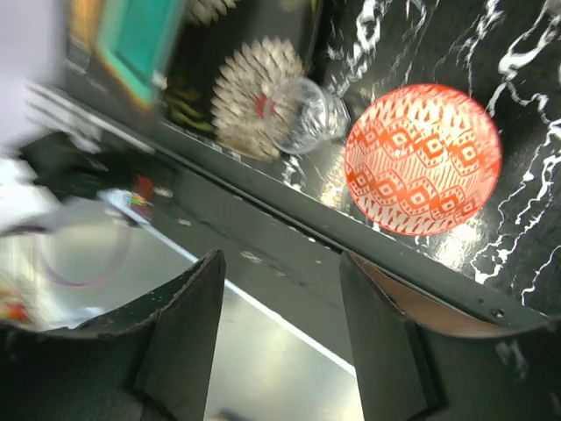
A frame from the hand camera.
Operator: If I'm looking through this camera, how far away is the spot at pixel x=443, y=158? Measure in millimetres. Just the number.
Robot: 256
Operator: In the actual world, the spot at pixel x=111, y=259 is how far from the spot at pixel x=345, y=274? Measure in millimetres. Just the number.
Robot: 599
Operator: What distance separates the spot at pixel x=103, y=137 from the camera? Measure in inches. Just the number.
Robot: 22.1
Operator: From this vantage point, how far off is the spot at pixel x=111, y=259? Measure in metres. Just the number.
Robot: 0.626
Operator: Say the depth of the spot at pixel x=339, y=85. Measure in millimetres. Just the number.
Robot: 345
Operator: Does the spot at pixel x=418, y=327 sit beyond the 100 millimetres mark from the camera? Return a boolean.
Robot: false
